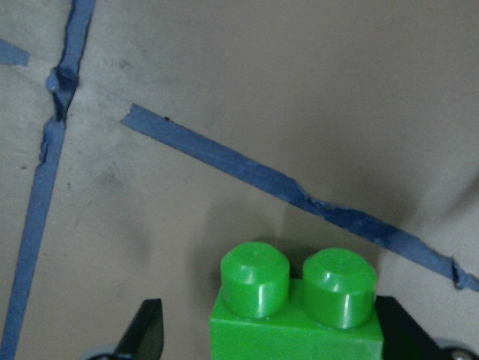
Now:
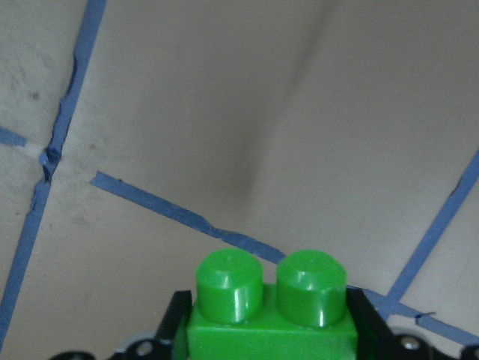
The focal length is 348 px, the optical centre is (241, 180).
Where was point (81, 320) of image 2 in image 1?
[114, 316]
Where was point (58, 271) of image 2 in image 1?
[82, 250]
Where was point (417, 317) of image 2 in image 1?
out of view
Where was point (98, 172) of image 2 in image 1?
[133, 106]
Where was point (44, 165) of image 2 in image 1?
[55, 94]
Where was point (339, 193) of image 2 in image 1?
out of view
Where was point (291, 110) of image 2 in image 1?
out of view
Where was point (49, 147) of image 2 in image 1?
[61, 65]
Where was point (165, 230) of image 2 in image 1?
[234, 199]
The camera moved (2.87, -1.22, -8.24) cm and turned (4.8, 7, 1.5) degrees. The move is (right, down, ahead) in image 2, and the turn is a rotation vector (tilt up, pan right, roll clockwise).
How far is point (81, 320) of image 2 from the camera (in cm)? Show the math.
In image 1: (114, 316)
Lens distortion: small
With the camera's turn undone = (114, 316) rotated by (-4.8, -7, -1.5) degrees = (62, 364)
Parallax in y = 364 - 320 = 44 px
Pixels from centre = 364 - 180 = 184 px
Depth = (focal length * move down - pixels from centre * move ahead) / parallax = (348 * (-1.22) - 184 * (-8.24)) / 44 = (-424.56 - (-1516.16)) / 44 = 1091.6 / 44 = 24.8 cm
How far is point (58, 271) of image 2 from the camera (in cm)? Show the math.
In image 1: (82, 250)
Lens distortion: small
With the camera's turn undone = (82, 250) rotated by (-4.8, -7, -1.5) degrees = (25, 292)
Parallax in x = 25 - 58 = -33 px
Pixels from centre = 25 - 241 = -216 px
Depth = (focal length * move right - pixels from centre * move ahead) / parallax = (348 * 2.87 - (-216) * (-8.24)) / (-33) = (998.76 - 1779.84) / (-33) = -781.08 / (-33) = 23.7 cm
